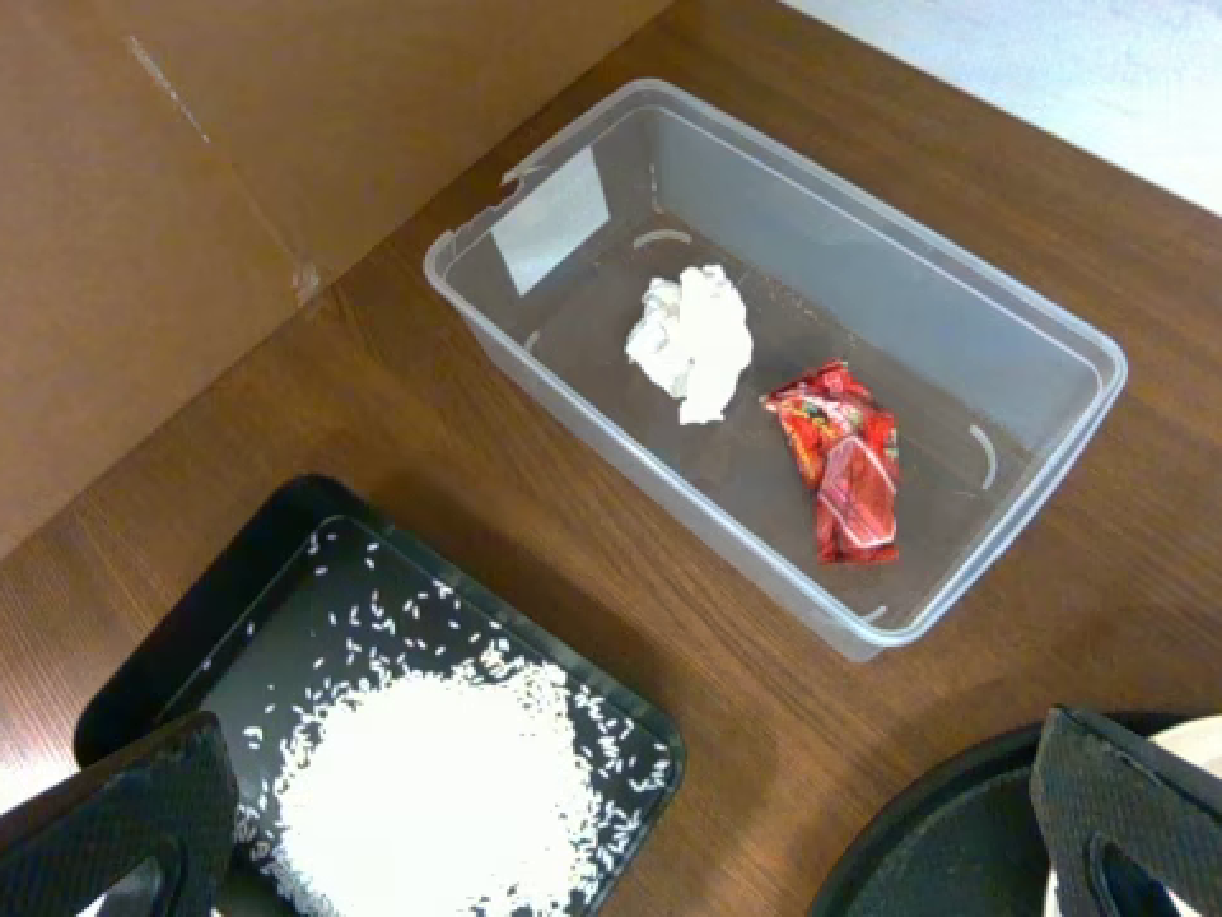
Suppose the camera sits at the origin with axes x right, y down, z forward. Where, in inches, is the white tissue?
(0.9, -2.7, 18.8)
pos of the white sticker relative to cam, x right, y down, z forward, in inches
(-1.9, -5.9, 19.7)
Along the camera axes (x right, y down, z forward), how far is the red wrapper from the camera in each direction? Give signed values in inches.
(4.1, -0.7, 17.7)
